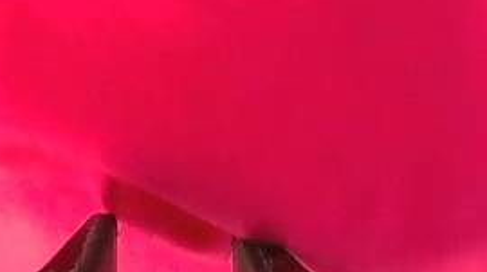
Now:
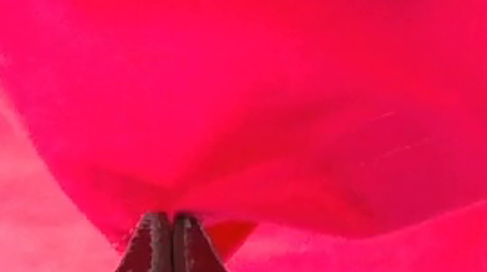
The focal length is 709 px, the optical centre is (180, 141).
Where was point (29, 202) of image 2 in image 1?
out of view
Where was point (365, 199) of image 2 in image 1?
out of view
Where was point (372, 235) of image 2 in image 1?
out of view
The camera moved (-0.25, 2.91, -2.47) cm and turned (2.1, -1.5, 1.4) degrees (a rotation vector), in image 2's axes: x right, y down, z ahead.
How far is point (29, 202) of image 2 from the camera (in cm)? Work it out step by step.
Same point in image 1: out of view, so can't triangulate
Depth by eye ≈ 20.7 cm
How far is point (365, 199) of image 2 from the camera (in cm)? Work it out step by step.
Same point in image 1: out of view, so can't triangulate
Depth by eye ≈ 18.5 cm
